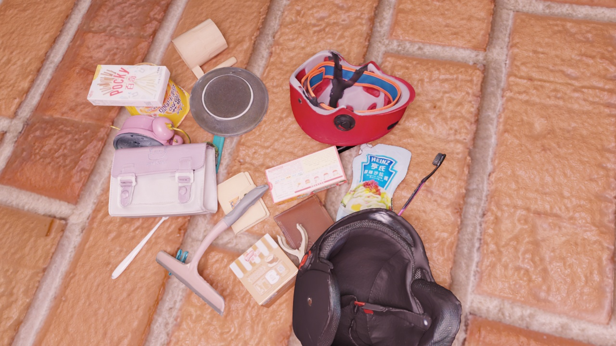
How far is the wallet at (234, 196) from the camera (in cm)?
91.2
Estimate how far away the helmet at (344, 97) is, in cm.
88.5
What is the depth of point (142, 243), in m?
0.90
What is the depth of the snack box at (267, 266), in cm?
82.5
